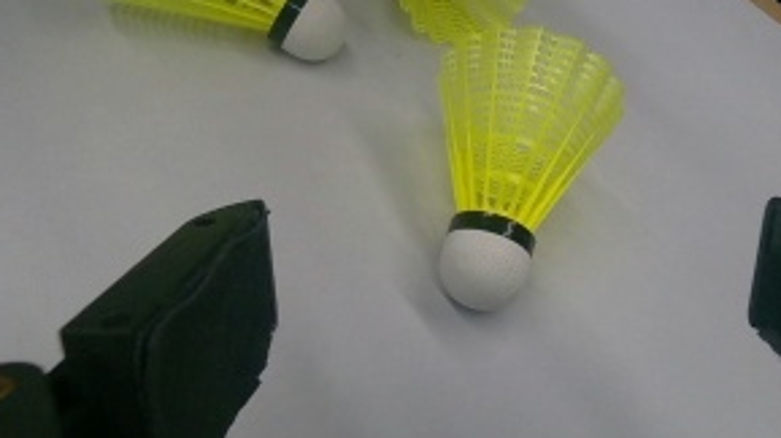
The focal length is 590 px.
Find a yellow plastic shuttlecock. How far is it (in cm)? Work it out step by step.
Position in the image: (531, 87)
Edge pixels: (531, 28), (531, 255)
Size in pixels = 255 − 28 = 227 px
Actual size ≈ 6.9 cm
Depth = focal length × actual size ÷ size in pixels = 590 × 6.9 ÷ 227 = 17.9 cm
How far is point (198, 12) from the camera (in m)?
0.208
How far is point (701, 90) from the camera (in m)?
0.310
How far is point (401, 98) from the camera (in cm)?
23.1
